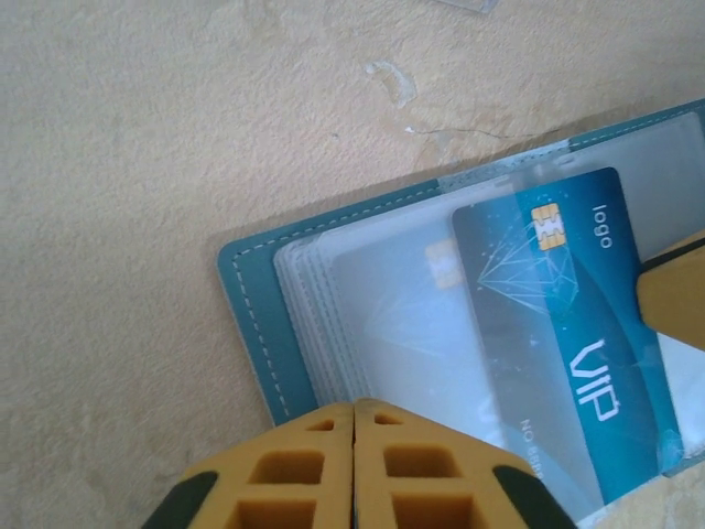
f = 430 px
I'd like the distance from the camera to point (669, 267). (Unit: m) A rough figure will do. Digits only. 0.11
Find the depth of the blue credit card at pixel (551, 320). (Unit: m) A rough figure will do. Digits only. 0.11
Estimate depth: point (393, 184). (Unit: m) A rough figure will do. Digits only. 0.11
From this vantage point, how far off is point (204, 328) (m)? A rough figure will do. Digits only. 0.10
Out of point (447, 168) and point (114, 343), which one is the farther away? point (447, 168)
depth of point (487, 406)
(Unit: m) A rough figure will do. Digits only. 0.10
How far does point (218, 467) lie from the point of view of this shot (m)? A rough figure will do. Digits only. 0.06
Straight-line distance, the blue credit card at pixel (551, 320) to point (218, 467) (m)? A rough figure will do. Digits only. 0.08
